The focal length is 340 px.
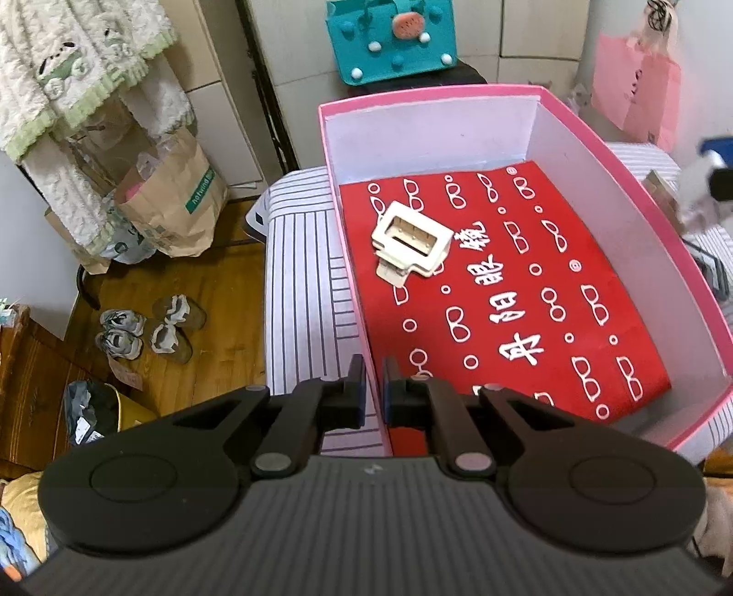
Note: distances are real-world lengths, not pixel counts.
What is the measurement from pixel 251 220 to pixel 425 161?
25.8 cm

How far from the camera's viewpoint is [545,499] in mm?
44

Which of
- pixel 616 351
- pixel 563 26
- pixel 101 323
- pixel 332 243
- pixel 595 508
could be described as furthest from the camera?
pixel 101 323

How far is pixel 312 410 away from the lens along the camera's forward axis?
8.1 cm

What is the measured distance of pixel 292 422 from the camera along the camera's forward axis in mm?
74

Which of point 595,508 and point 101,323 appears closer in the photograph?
point 595,508

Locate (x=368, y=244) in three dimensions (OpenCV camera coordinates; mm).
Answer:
(-2, -30, 271)

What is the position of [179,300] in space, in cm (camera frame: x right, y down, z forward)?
(-65.3, 6.1, 103.8)

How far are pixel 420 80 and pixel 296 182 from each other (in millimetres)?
586

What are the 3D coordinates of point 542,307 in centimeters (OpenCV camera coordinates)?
(12.6, 1.8, 22.9)

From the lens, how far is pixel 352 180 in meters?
0.307

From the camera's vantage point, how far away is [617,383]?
180 mm

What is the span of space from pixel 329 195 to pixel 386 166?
0.223ft

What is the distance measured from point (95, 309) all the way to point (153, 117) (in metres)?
0.868

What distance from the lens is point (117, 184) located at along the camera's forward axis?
102.6 cm

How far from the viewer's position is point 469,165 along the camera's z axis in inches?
12.32

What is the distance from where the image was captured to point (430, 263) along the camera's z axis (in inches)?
9.49

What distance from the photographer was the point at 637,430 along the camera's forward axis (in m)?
0.172

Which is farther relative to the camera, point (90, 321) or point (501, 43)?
point (90, 321)

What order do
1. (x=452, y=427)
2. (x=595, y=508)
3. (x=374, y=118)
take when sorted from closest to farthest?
(x=595, y=508) < (x=452, y=427) < (x=374, y=118)

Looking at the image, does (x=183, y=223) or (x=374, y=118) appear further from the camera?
(x=183, y=223)

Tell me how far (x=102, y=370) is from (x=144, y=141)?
79.1cm

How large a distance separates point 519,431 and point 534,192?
272mm
